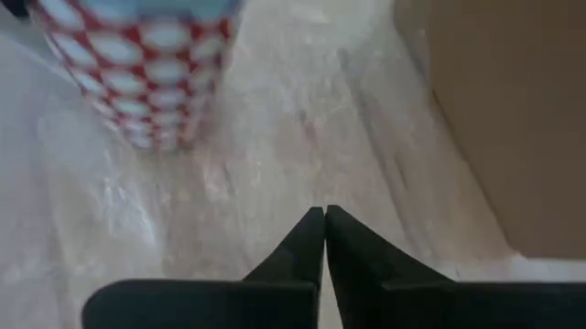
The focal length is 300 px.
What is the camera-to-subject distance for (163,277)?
0.18m

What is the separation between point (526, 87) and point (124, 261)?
0.28 m

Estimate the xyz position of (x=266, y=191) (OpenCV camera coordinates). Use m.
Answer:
(-0.020, 0.018, 0.214)

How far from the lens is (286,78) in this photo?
0.801ft

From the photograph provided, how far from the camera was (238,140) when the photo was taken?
0.22 m

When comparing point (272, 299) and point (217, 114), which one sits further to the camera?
point (217, 114)

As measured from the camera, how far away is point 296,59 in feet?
0.83

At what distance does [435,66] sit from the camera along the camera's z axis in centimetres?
25.7

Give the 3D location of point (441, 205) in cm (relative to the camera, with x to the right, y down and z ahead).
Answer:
(12.5, 3.3, 25.1)

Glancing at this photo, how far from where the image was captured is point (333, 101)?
250mm

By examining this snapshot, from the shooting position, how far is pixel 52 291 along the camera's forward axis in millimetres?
165

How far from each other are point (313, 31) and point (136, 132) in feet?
0.58

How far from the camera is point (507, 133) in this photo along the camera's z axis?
0.22 m

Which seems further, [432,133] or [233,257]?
[432,133]

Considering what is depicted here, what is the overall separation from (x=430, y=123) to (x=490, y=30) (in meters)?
0.09

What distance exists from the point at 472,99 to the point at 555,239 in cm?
11.9

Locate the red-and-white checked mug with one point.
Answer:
[146,68]
